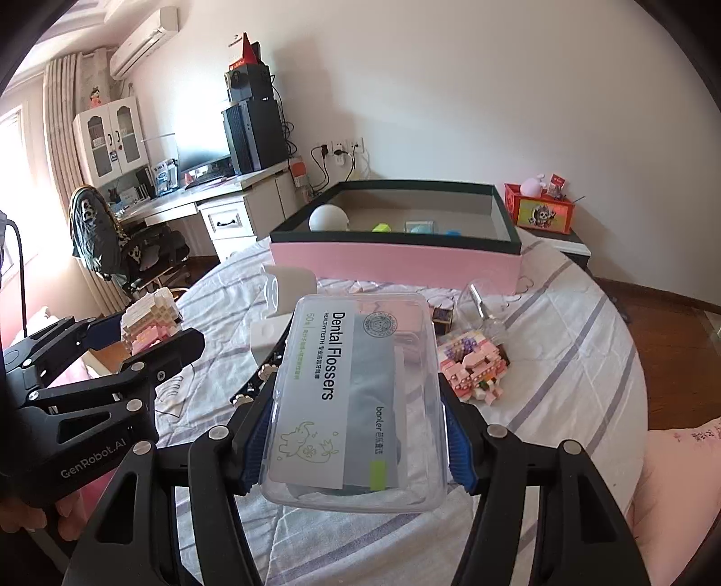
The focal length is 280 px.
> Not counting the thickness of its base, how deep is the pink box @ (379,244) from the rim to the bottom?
Around 5.2 centimetres.
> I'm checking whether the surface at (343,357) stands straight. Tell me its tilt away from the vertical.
Around 77°.
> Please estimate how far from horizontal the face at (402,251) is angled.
Around 87°.
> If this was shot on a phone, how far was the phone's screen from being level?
Around 55°.
